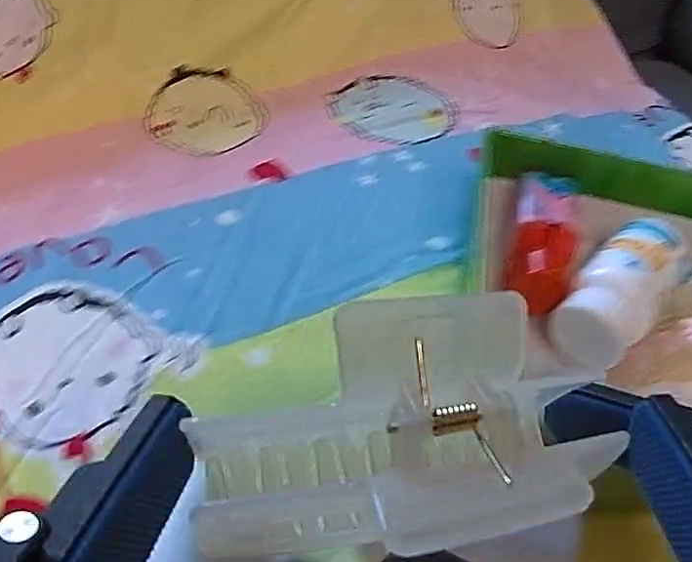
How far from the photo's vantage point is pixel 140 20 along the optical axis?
0.43 meters

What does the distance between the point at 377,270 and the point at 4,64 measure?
0.33 meters

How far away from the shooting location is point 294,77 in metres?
0.50

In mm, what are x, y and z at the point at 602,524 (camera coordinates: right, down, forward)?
(115, 116, 244)

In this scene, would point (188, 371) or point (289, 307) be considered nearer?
point (188, 371)

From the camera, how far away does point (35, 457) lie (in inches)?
9.86

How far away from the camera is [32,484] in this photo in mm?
241

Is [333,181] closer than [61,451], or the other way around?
[61,451]

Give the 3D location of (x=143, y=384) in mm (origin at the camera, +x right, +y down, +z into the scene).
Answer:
(-102, 52, 286)

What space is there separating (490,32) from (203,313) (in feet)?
1.35

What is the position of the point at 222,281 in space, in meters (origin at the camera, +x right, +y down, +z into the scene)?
(-0.072, 0.001, 0.341)

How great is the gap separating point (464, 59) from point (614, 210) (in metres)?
0.25

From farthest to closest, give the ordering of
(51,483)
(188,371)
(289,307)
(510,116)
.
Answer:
(510,116) → (289,307) → (188,371) → (51,483)

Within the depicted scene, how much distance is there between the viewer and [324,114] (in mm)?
475

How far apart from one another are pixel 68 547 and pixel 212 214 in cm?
32.5

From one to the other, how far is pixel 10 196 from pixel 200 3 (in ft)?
0.72

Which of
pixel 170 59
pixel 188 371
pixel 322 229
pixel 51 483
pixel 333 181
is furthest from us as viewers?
pixel 170 59

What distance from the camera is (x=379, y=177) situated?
0.42m

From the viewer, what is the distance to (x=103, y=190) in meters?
0.39

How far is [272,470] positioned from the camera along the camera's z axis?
0.338ft

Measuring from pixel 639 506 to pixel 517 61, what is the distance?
1.481 ft

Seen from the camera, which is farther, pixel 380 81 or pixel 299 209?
pixel 380 81

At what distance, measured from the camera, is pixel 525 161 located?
34.9cm
